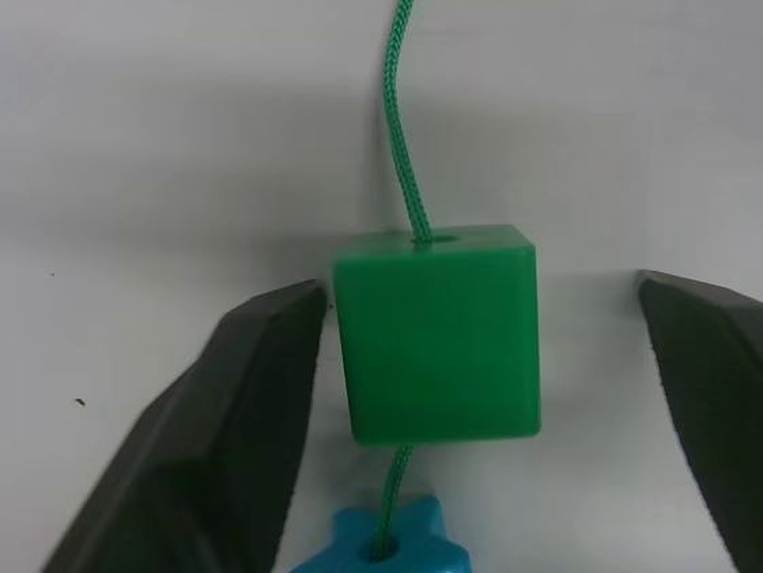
Question: How wide do my fingers need to spread to hold the lime green block? Use centimeters. Number only.
Answer: 2.9

Question: Report the depth value at the lime green block. Use centimeters. Number only.
Answer: 7.9

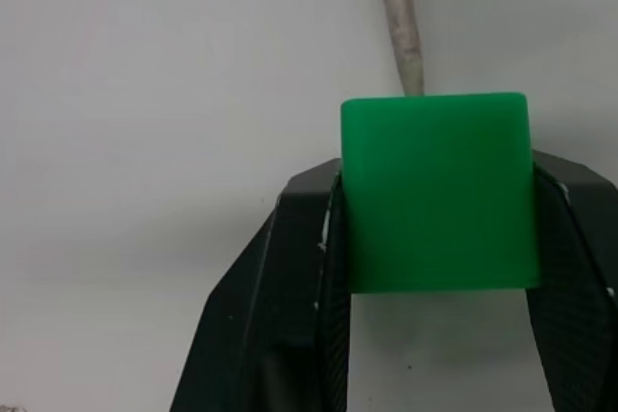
Question: Report the depth value at the lime green block. Use centimeters. Number only.
Answer: 8.1

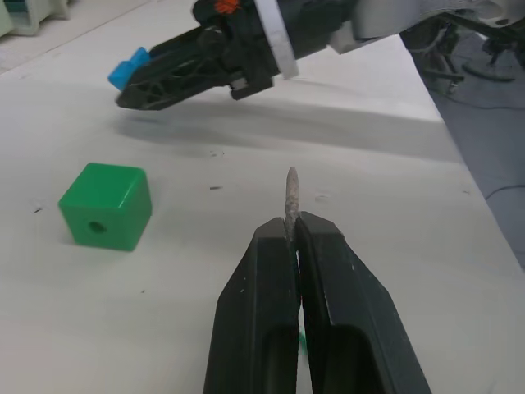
Question: Report the depth value at the lime green block at (104, 207). Use centimeters. Number only.
Answer: 13.7

